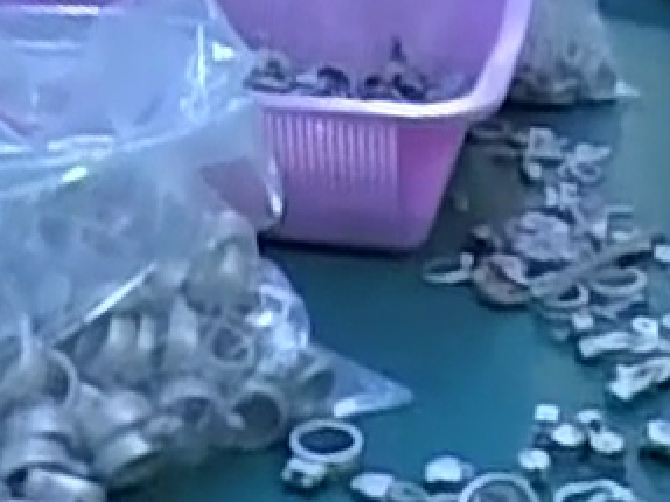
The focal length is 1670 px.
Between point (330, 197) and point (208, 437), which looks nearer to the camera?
point (208, 437)

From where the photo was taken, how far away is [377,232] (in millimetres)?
706

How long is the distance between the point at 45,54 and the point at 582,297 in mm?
236

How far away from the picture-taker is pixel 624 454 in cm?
58.0

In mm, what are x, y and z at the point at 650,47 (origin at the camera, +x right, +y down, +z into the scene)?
(172, -111, 920)

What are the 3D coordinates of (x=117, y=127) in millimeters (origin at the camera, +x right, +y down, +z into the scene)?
(-75, -43, 572)

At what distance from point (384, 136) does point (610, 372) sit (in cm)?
13.0

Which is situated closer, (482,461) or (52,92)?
(482,461)

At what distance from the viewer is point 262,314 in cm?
60.2

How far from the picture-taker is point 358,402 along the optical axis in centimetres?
61.1

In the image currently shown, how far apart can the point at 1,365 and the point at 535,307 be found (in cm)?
23.5

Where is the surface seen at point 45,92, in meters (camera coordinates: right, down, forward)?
(-0.113, -0.062, 0.646)

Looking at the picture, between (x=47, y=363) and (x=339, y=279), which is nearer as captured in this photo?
(x=47, y=363)

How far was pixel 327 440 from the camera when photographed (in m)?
0.584

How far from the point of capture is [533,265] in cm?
70.6

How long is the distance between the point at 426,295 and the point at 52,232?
6.77 inches

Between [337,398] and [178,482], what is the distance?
73 mm

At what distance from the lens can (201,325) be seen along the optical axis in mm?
588

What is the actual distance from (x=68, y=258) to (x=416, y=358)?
0.140 metres

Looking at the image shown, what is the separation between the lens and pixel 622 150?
0.810 meters

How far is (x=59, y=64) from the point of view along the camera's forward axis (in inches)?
25.39
